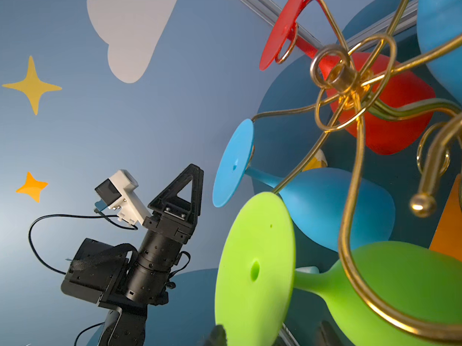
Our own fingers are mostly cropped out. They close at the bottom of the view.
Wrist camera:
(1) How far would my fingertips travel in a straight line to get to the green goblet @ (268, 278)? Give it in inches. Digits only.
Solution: 0.9
